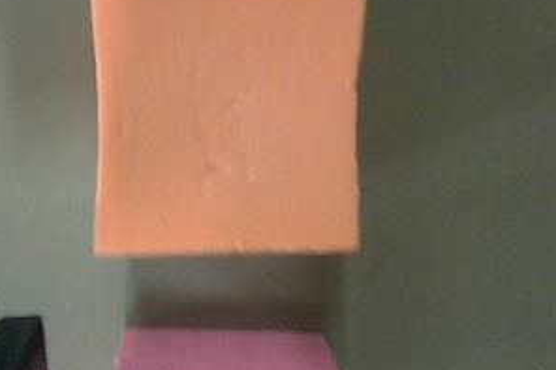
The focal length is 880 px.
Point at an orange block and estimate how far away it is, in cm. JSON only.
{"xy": [224, 70], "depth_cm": 19.0}
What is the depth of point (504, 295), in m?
0.262
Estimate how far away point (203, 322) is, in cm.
25.5
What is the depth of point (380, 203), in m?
0.253
